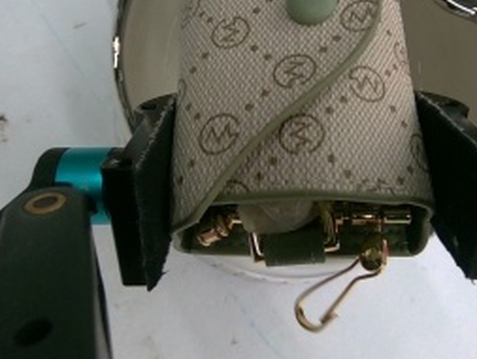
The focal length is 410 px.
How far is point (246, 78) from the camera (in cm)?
9.3
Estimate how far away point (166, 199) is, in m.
0.092
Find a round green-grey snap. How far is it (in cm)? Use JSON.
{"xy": [312, 4], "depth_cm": 9.4}
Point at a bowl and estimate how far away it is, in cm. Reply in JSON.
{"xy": [466, 23], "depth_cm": 11.9}
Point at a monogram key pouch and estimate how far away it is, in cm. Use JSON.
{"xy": [298, 97], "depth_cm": 8.9}
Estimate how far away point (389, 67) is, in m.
0.094
